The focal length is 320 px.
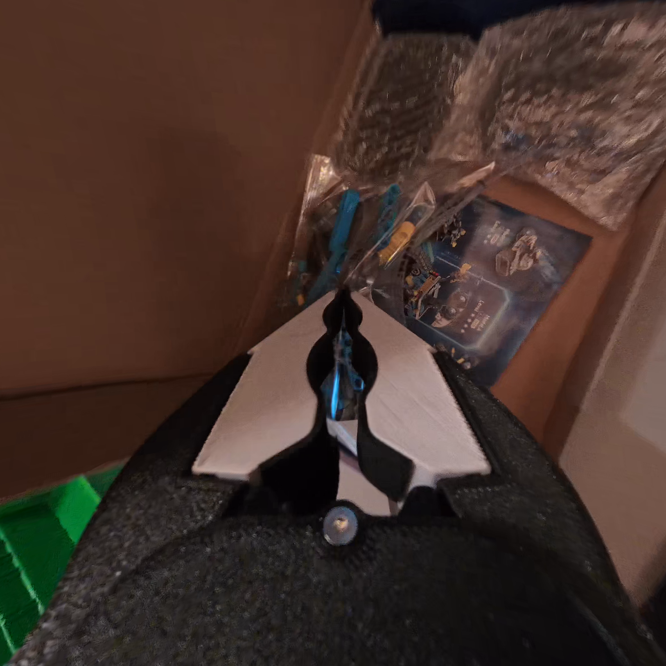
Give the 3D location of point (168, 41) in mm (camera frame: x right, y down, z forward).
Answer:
(-72, -129, 137)

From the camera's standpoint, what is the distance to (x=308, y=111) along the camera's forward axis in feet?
0.740

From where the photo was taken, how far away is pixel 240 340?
10.23 inches

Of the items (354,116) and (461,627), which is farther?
(354,116)

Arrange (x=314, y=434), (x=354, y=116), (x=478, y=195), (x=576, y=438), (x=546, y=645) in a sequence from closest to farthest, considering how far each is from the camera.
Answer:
(x=546, y=645) → (x=314, y=434) → (x=576, y=438) → (x=478, y=195) → (x=354, y=116)

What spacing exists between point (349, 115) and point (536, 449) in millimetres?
281

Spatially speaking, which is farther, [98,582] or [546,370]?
[546,370]

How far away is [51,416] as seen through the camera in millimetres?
133

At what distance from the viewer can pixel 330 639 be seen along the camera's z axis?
4.2 cm

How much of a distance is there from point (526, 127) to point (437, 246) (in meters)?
0.089

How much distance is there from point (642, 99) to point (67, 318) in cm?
31.0

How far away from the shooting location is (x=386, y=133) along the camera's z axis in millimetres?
242

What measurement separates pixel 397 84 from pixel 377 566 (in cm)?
30.3

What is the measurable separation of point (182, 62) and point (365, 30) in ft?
0.584

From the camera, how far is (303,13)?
18.7cm

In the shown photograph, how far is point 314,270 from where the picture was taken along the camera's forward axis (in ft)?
0.834

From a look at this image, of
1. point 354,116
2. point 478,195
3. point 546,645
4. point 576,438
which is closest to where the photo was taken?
point 546,645

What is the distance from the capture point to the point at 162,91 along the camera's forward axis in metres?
0.143

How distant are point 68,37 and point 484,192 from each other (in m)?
0.238

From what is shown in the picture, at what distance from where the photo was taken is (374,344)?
9.9 cm

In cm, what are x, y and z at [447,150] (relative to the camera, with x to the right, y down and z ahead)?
(8.5, -13.4, 22.1)

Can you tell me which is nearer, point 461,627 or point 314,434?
point 461,627

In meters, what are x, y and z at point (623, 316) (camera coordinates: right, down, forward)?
(0.145, -0.009, 0.150)
